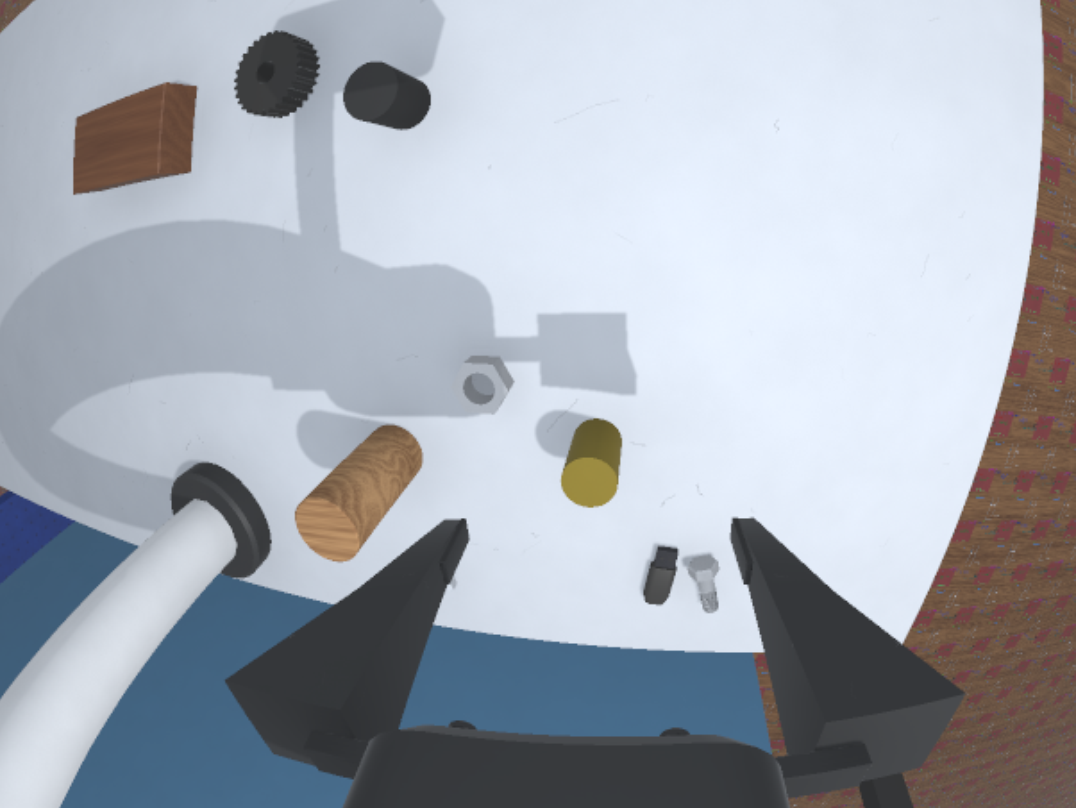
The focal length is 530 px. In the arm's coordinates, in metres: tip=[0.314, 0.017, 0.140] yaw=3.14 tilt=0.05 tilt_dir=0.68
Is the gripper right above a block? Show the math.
Block: at (134, 138)
Spot straight below the gripper: (614, 410)
Error right in the picture ≈ -0.274 m
Error up in the picture ≈ 0.183 m
Picture right, in the arm's axes = (cos(yaw), sin(yaw)) = (cos(3.14), sin(3.14)) = (-1.000, 0.002)
Picture up, in the arm's axes = (-sin(yaw), cos(yaw)) = (-0.002, -1.000)
Move = error right · picture right + error up · picture up = -0.274 · (-1.000, 0.002) + 0.183 · (-0.002, -1.000) = (0.274, -0.184) m
Target = tip + move = (0.314, 0.017) + (0.274, -0.184) = (0.588, -0.167) m
Distance to move = √(0.274² + (-0.184)²) = 0.330 m
Lined up (within 0.02 m)? 0.330 ≥ 0.02, so no
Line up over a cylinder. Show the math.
Cylinder: at (592, 463)
Spot straight below the gripper: (614, 410)
Error right in the picture ≈ -0.007 m
Error up in the picture ≈ -0.008 m
Picture right, in the arm's axes = (cos(yaw), sin(yaw)) = (cos(3.14), sin(3.14)) = (-1.000, 0.002)
Picture up, in the arm's axes = (-sin(yaw), cos(yaw)) = (-0.002, -1.000)
Move = error right · picture right + error up · picture up = -0.007 · (-1.000, 0.002) + (-0.008) · (-0.002, -1.000) = (0.007, 0.008) m
Target = tip + move = (0.314, 0.017) + (0.007, 0.008) = (0.321, 0.025) m
Distance to move = √(0.007² + 0.008²) = 0.011 m
Lined up already (within 0.02 m)? 0.011 < 0.02, so yes
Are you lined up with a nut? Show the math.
Nut: at (472, 394)
Spot straight below the gripper: (614, 410)
Error right in the picture ≈ -0.071 m
Error up in the picture ≈ 0.011 m
Picture right, in the arm's axes = (cos(yaw), sin(yaw)) = (cos(3.14), sin(3.14)) = (-1.000, 0.002)
Picture up, in the arm's axes = (-sin(yaw), cos(yaw)) = (-0.002, -1.000)
Move = error right · picture right + error up · picture up = -0.071 · (-1.000, 0.002) + 0.011 · (-0.002, -1.000) = (0.071, -0.011) m
Target = tip + move = (0.314, 0.017) + (0.071, -0.011) = (0.385, 0.006) m
Distance to move = √(0.071² + (-0.011)²) = 0.072 m
Lined up (within 0.02 m)? 0.072 ≥ 0.02, so no
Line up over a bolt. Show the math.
Bolt: at (705, 574)
Spot straight below the gripper: (614, 410)
Error right in the picture ≈ 0.049 m
Error up in the picture ≈ -0.093 m
Picture right, in the arm's axes = (cos(yaw), sin(yaw)) = (cos(3.14), sin(3.14)) = (-1.000, 0.002)
Picture up, in the arm's axes = (-sin(yaw), cos(yaw)) = (-0.002, -1.000)
Move = error right · picture right + error up · picture up = 0.049 · (-1.000, 0.002) + (-0.093) · (-0.002, -1.000) = (-0.049, 0.093) m
Target = tip + move = (0.314, 0.017) + (-0.049, 0.093) = (0.265, 0.110) m
Distance to move = √((-0.049)² + 0.093²) = 0.105 m
Lined up already (within 0.02 m)? 0.105 ≥ 0.02, so no
